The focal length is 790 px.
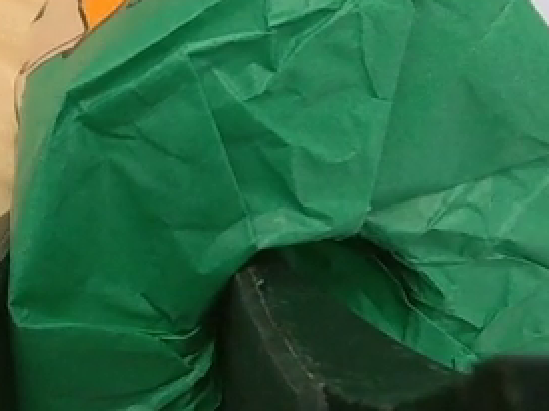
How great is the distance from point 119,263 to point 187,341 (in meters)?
0.016

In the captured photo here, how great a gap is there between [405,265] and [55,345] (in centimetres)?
5.4

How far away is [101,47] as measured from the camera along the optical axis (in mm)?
105

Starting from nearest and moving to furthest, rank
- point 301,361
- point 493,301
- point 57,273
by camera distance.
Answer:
1. point 301,361
2. point 57,273
3. point 493,301

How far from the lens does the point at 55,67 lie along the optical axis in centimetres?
11.1

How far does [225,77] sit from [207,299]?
3.2 centimetres

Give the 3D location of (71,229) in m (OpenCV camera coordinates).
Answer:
(-0.027, 0.003, 0.104)

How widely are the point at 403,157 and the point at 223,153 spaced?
0.029 m

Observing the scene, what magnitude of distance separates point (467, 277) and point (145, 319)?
0.050 meters

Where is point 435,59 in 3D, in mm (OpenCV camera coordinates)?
(23, -21, 115)

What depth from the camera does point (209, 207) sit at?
0.350 ft

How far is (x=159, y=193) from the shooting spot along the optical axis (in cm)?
10.5

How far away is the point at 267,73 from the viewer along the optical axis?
10.3cm

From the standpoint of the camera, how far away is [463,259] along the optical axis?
0.411 feet

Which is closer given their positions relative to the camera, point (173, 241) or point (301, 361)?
point (301, 361)

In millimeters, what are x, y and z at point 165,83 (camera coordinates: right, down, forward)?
(-14, -16, 99)

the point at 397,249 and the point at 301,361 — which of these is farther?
the point at 397,249

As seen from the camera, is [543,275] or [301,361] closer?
[301,361]

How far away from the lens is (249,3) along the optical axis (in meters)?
0.101

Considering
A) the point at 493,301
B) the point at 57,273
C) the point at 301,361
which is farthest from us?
the point at 493,301

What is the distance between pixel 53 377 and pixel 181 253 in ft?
0.087

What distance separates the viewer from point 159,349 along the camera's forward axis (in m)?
0.113

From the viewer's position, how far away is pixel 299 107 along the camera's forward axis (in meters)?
0.106
